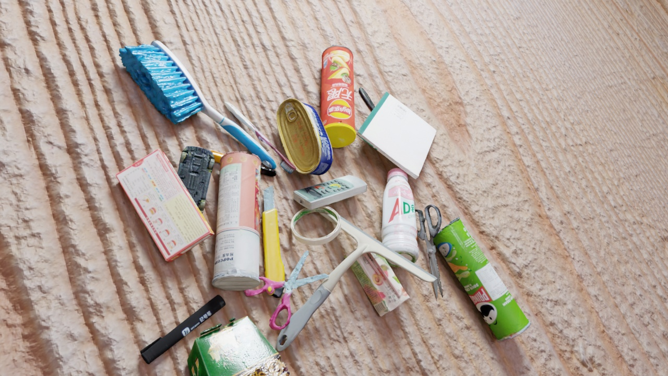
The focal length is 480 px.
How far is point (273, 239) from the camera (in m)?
0.789
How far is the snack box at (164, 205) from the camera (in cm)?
72.2
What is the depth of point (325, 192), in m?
0.864
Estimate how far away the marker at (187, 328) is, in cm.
67.7
